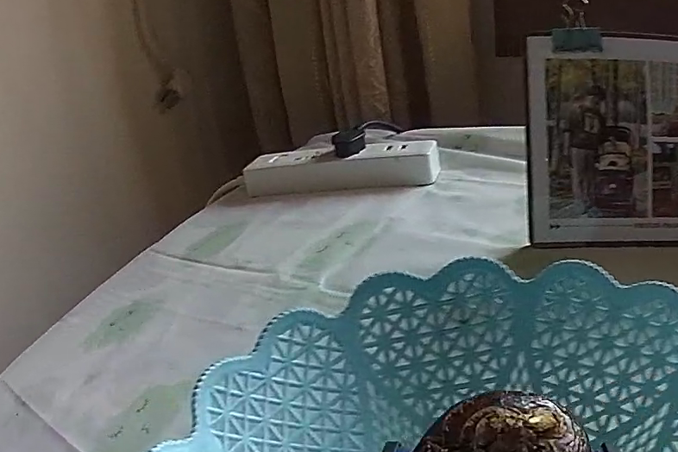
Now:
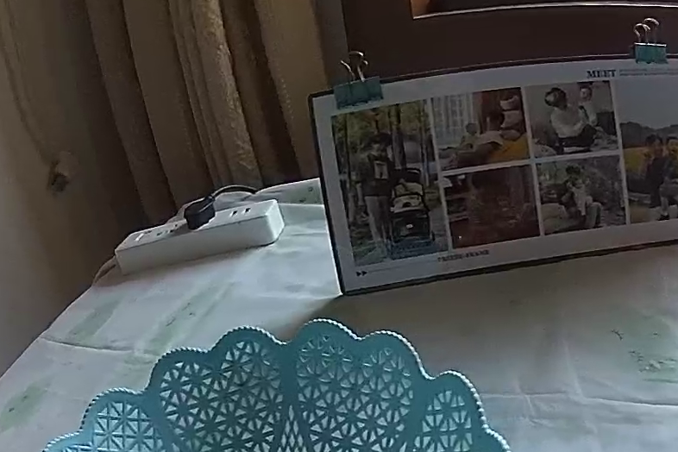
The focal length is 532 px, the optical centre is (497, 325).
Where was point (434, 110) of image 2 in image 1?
[651, 74]
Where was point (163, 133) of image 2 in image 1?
[289, 64]
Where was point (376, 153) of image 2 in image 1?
[589, 105]
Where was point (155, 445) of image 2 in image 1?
[345, 381]
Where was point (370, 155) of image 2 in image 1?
[582, 106]
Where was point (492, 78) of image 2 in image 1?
out of view
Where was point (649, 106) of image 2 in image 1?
out of view
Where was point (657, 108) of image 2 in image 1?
out of view
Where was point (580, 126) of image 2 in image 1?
out of view
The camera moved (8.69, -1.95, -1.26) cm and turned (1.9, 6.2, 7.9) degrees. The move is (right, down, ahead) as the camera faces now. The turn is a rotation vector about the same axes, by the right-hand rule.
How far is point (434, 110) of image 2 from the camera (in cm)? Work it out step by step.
In image 1: (651, 74)
Lens distortion: too large to triangulate
Depth: about 34.0 cm
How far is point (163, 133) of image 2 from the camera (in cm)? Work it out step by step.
In image 1: (289, 64)
Lens distortion: too large to triangulate
Depth: about 67.7 cm
